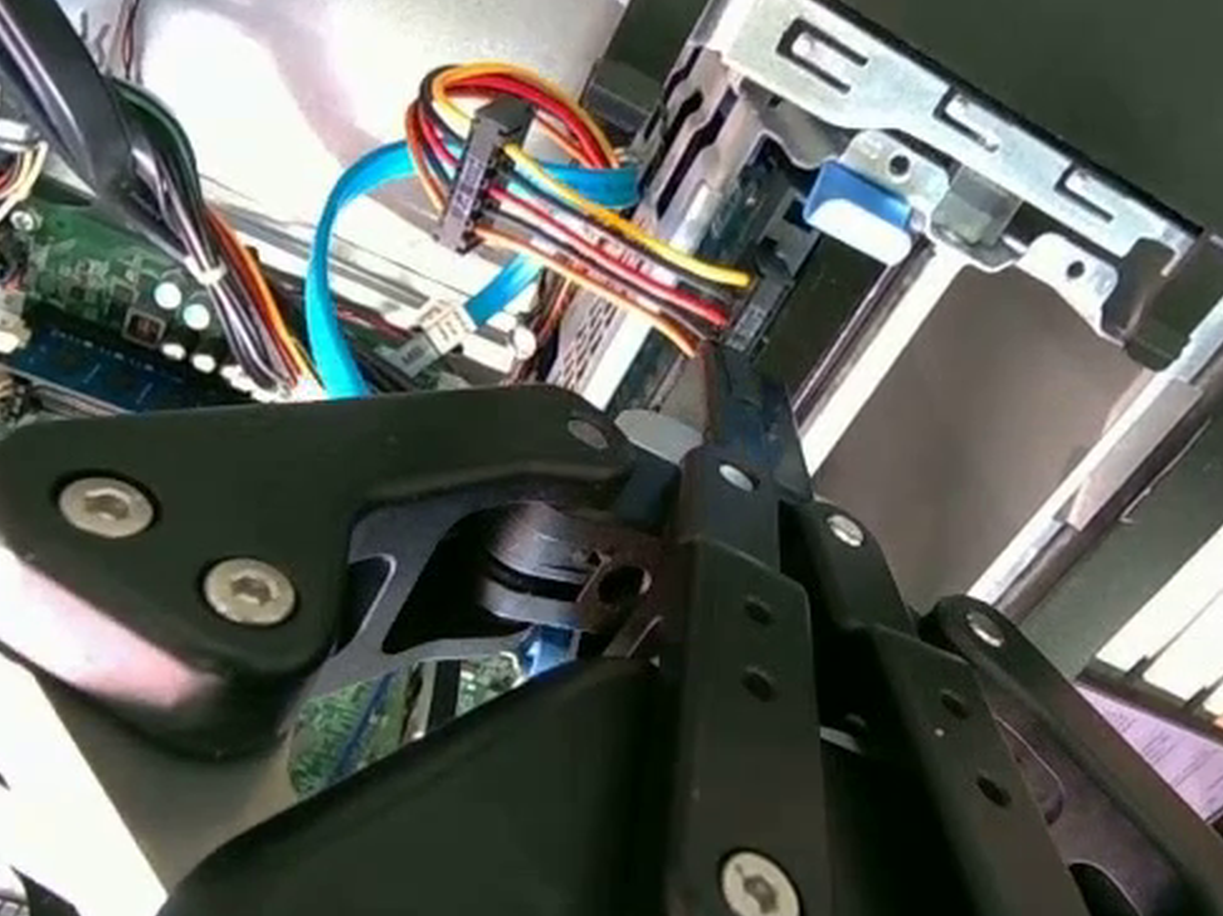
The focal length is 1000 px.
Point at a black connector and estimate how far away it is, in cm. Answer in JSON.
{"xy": [499, 127], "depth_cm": 15.2}
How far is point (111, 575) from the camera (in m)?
0.067
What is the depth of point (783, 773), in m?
0.076
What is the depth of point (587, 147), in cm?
19.7
